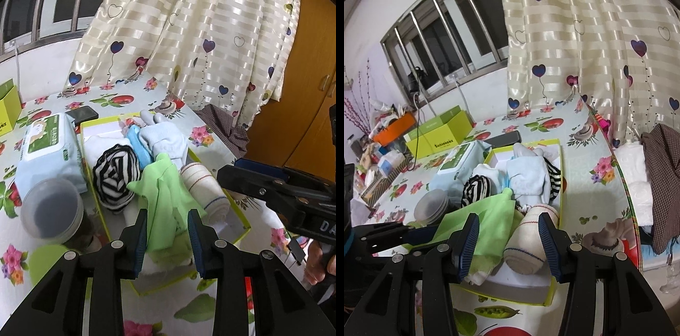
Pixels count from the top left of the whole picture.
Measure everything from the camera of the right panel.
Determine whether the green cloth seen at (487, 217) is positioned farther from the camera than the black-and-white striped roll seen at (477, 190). No.
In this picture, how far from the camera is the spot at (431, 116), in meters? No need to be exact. 0.72m or so.
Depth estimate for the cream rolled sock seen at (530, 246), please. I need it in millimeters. 138mm or so.
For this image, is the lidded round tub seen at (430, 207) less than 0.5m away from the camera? Yes.
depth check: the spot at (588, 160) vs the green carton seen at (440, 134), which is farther The green carton seen at (440, 134), it's more distant.
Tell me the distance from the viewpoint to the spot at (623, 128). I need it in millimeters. Around 450mm.
